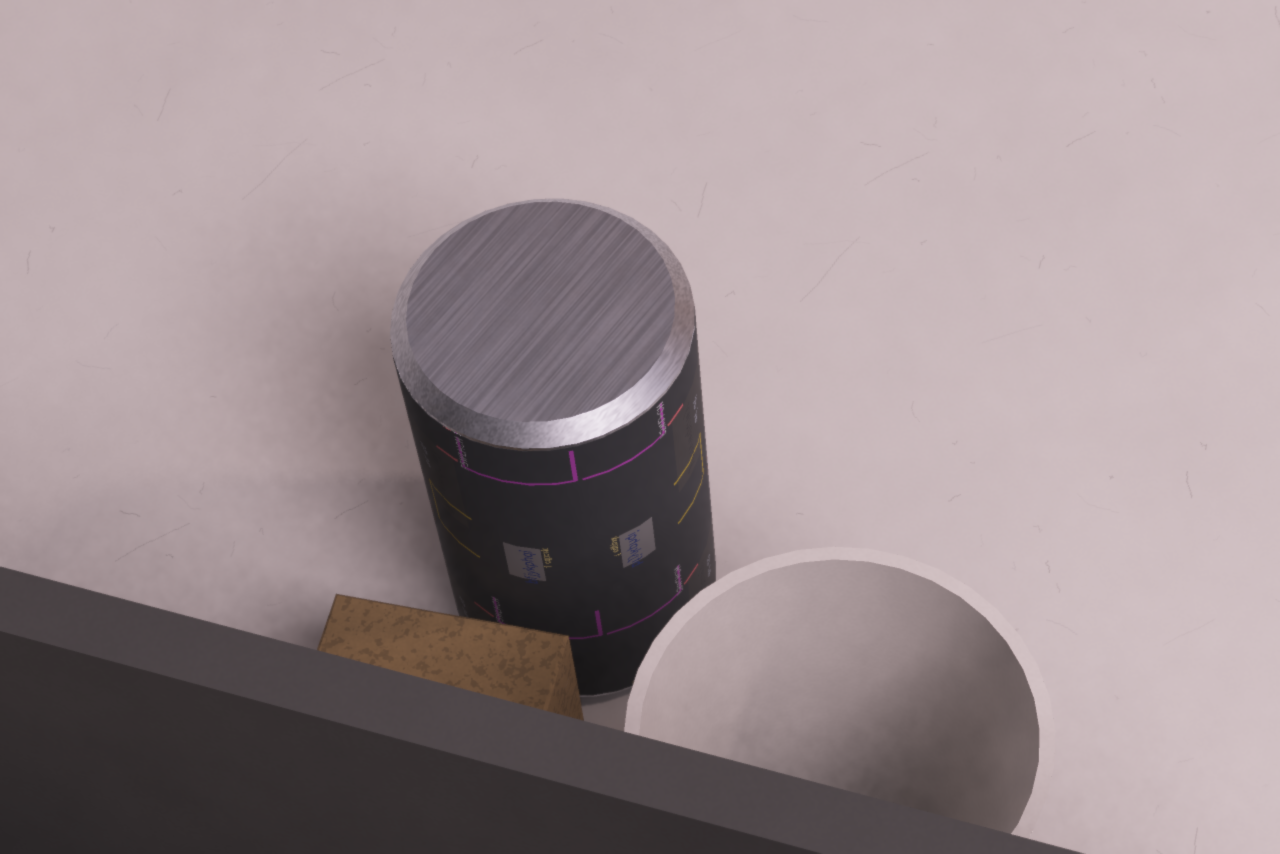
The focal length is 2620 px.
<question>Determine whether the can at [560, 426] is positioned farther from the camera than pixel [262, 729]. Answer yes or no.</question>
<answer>Yes</answer>
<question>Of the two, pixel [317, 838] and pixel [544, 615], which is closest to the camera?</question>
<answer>Pixel [317, 838]</answer>
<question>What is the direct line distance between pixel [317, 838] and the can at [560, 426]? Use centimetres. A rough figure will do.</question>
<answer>13 centimetres</answer>
